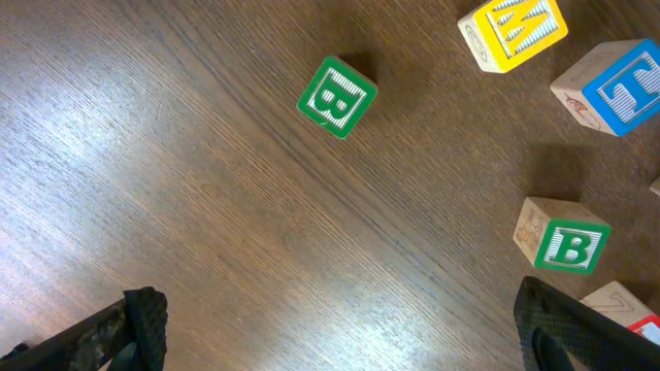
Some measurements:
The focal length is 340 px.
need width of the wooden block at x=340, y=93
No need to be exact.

3 centimetres

